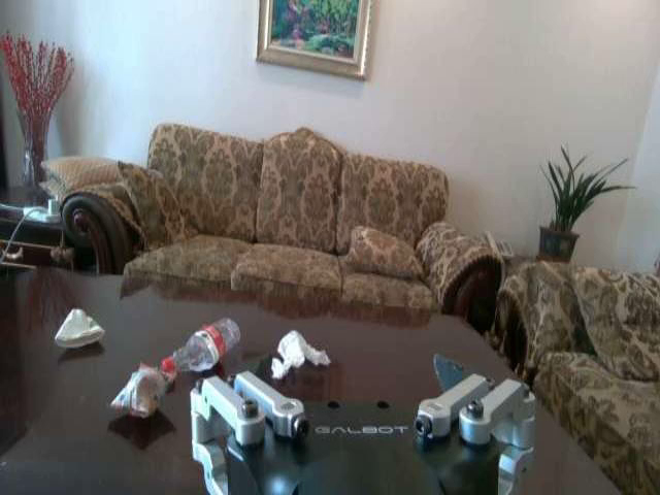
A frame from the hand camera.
Operator: what is distance of point (87, 38) to the camera
Measure in m. Digits only.
Robot: 2.36
Operator: how far point (351, 364) from point (74, 45)
Measure in m. Digits only.
Robot: 2.72
Operator: Quick one: depth of point (620, 146) in m? Digits only.
Robot: 2.62
Operator: Would point (351, 364) be more than 1.3 metres from the camera in this shot? Write 1 for yes and 0 for no.
Robot: 0
Operator: How distant is point (87, 38) from point (620, 146) in m? Digits only.
Robot: 4.05
Operator: What distance is point (125, 54) from the camera at in m? Digits only.
Robot: 2.39
Operator: At what distance from the camera does point (572, 204) appear in m? Digits only.
Robot: 2.40
